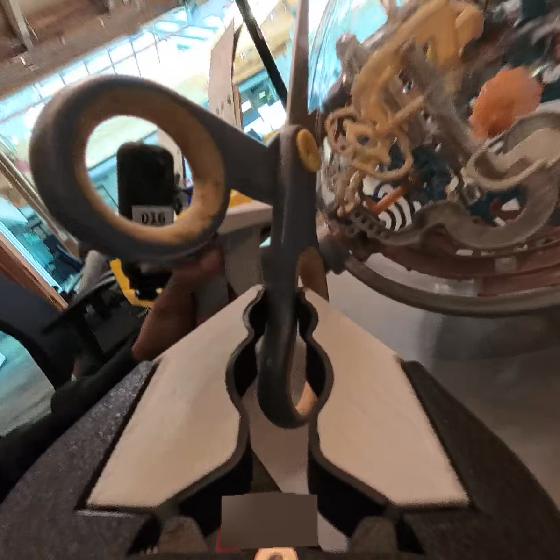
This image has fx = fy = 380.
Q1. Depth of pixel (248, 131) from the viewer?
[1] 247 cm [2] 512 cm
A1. 2

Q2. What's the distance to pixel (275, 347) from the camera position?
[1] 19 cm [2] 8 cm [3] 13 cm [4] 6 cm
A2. 3

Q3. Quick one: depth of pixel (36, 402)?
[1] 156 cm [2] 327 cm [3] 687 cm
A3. 2

